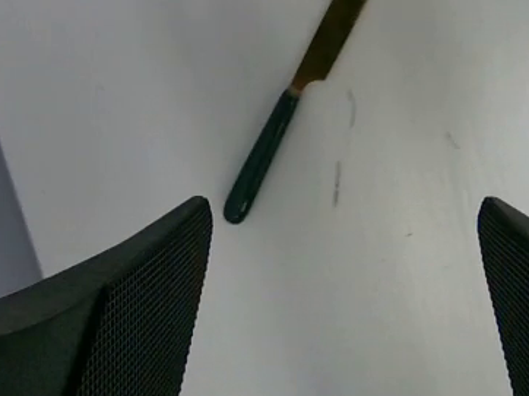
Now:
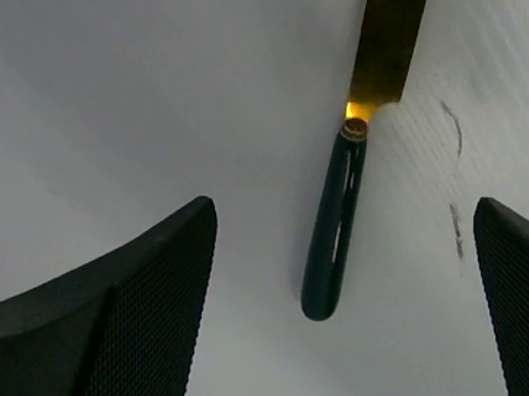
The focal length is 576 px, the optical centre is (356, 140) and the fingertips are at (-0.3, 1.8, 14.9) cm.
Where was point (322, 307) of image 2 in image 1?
[237, 214]
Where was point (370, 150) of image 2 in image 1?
[297, 110]
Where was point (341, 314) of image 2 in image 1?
[249, 222]
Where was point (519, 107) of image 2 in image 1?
[393, 108]
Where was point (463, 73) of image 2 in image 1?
[366, 77]
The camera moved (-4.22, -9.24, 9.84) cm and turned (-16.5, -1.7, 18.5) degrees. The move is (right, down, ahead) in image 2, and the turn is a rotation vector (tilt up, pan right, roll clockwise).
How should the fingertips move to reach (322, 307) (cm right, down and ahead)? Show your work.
Same point in image 1: (237, 214)
Lens distortion: small
Corrected for the turn = (237, 214) rotated by (16.5, 1.7, -18.5) degrees = (258, 81)
Parallax in y = 81 − 307 = -226 px
Pixels from centre = 81 − 140 = -59 px
Depth = (focal length × move down − pixels from centre × move ahead) / parallax = (576 × (-9.24) − (-59) × 9.84) / (-226) = (-5322.24 − (-580.56)) / (-226) = -4741.68 / (-226) = 21.0 cm
Right of the camera = (x − centre x) × depth / focal length = (322 − 356) × 21.0 / 576 = -1.2 cm
Down from the camera = (y − centre y) × depth / focal length = (307 − 140) × 21.0 / 576 = 6.1 cm
From the fingertips = (right, down, depth) − fingertips = (-1.2, 6.1, 21.0) − (-0.3, 1.8, 14.9) = (-0.9, 4.3, 6.1) cm
Would closing now pinch that exact spot? no
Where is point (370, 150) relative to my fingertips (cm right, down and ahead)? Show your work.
Same point in image 1: (297, 110)
Lens distortion: small
Corrected for the turn = (297, 110) rotated by (16.5, 1.7, -18.5) degrees = (277, -41)
Parallax in y = -41 − 150 = -191 px
Pixels from centre = -41 − 140 = -181 px
Depth = (focal length × move down − pixels from centre × move ahead) / parallax = (576 × (-9.24) − (-181) × 9.84) / (-191) = (-5322.24 − (-1781.04)) / (-191) = -3541.2 / (-191) = 18.5 cm
Right of the camera = (x − centre x) × depth / focal length = (370 − 356) × 18.5 / 576 = 0.4 cm
Down from the camera = (y − centre y) × depth / focal length = (150 − 140) × 18.5 / 576 = 0.3 cm
From the fingertips = (right, down, depth) − fingertips = (0.4, 0.3, 18.5) − (-0.3, 1.8, 14.9) = (0.7, -1.5, 3.6) cm
Would closing now pinch that exact spot? no
